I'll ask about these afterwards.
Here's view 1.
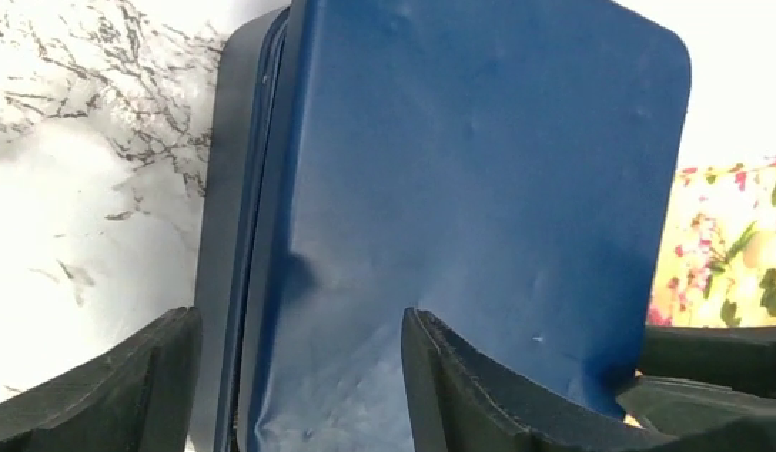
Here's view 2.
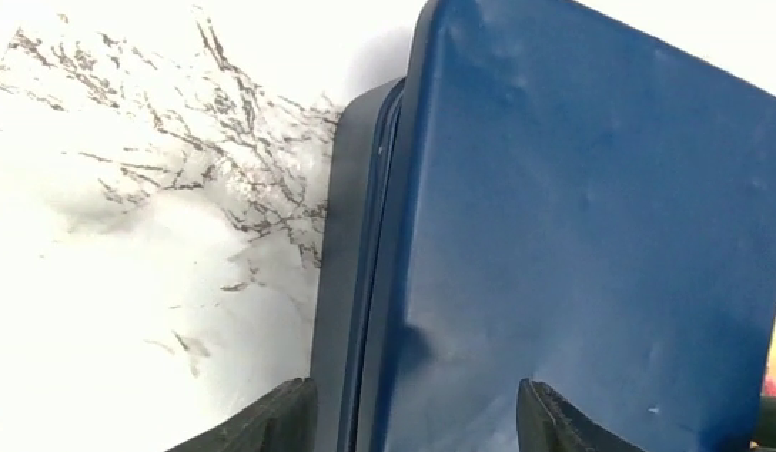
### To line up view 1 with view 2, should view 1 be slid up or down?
down

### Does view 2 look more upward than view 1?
yes

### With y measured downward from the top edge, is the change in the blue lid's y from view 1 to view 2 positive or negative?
positive

